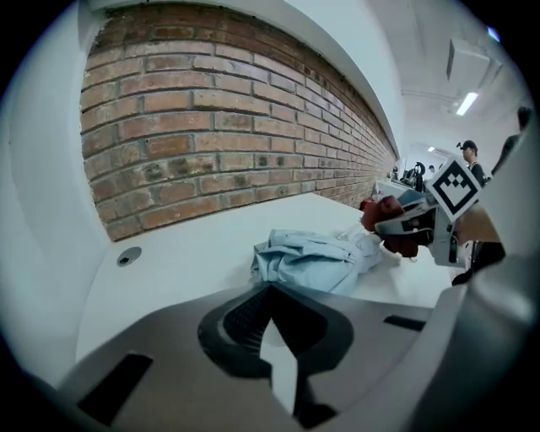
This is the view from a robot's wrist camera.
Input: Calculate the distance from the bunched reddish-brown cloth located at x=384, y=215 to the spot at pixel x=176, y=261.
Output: Taking depth into account, the bunched reddish-brown cloth located at x=384, y=215 and the spot at pixel x=176, y=261 are 16.2 inches apart.
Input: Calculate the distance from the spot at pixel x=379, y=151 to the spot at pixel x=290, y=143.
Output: Taking depth into account, the spot at pixel x=379, y=151 and the spot at pixel x=290, y=143 are 66.9 inches apart.
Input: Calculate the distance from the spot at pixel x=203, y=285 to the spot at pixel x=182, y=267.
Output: Taking depth into account, the spot at pixel x=203, y=285 and the spot at pixel x=182, y=267 are 2.4 inches apart.
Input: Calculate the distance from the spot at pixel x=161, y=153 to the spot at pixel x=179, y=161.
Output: Taking depth into account, the spot at pixel x=161, y=153 and the spot at pixel x=179, y=161 are 1.9 inches apart.
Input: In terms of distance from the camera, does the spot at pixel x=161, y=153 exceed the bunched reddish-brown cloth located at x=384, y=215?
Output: yes
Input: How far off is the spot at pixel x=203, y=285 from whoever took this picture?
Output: Looking through the camera, the spot at pixel x=203, y=285 is about 6.9 inches away.
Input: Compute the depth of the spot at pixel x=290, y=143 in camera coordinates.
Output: Looking through the camera, the spot at pixel x=290, y=143 is about 17.9 inches away.
